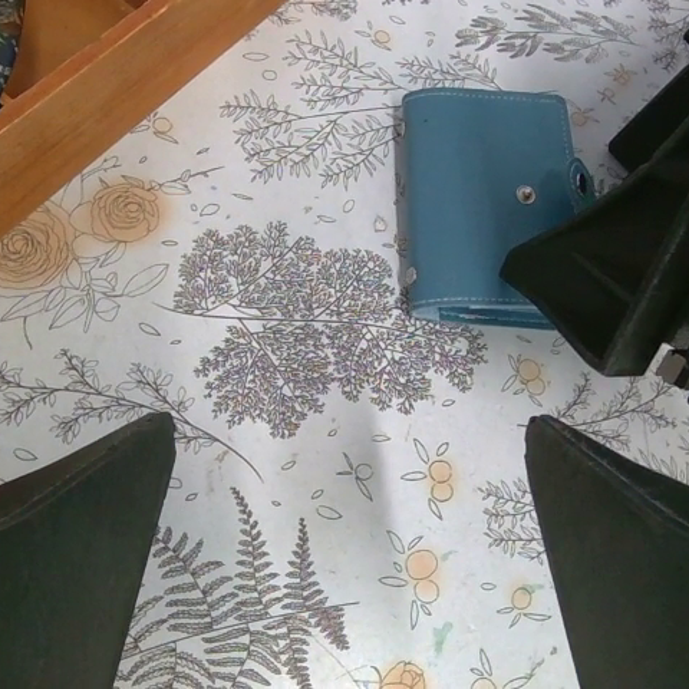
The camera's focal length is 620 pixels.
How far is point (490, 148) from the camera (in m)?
0.273
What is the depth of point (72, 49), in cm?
26.1
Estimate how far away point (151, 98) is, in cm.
25.5
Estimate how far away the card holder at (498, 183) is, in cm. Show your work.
True size ≈ 10.9 cm
Opposite edges: (487, 325), (502, 92)
Size in the image = √((502 - 487)² + (325 - 92)²) = 233 px
Distance = focal length · true size / size in the image = 620 · 10.9 / 233 = 29.0 cm
